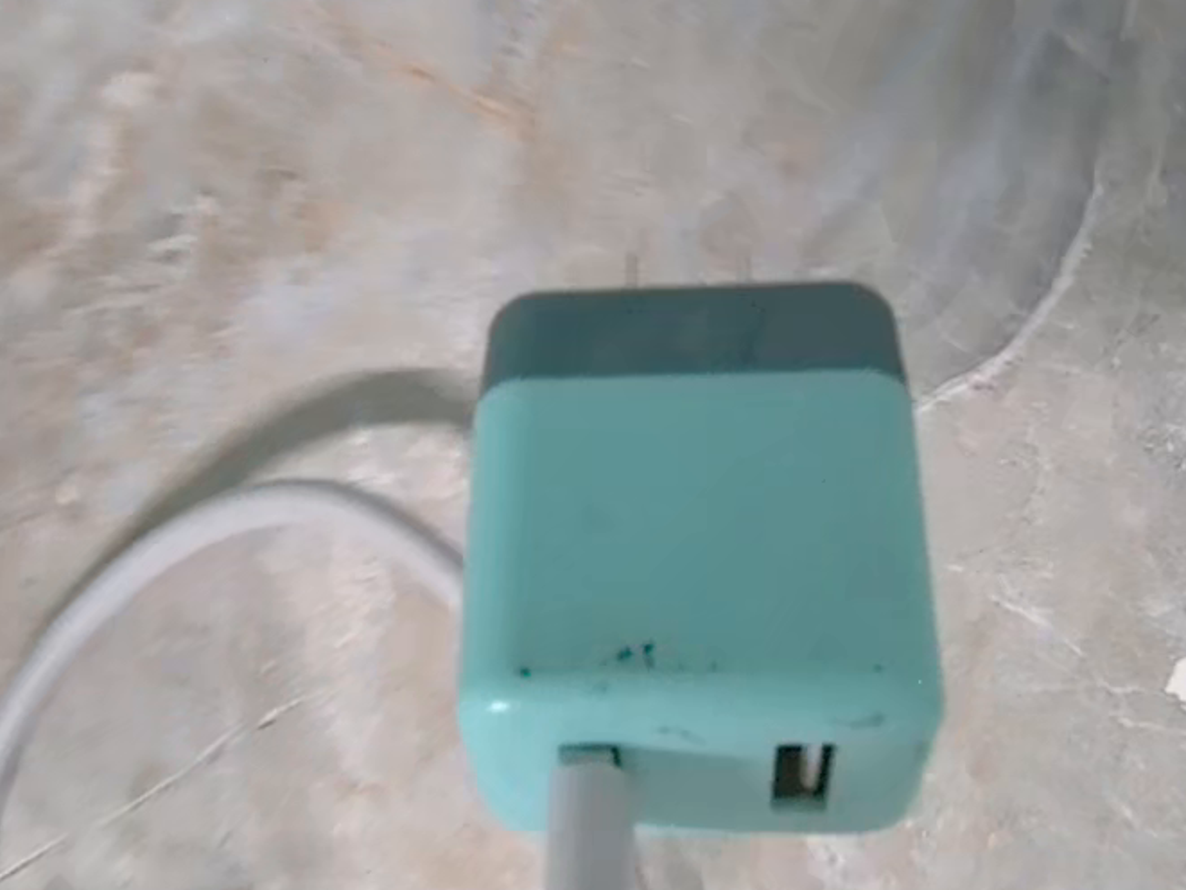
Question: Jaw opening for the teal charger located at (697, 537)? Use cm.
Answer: 3.9

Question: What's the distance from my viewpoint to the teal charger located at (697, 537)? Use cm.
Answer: 10.4

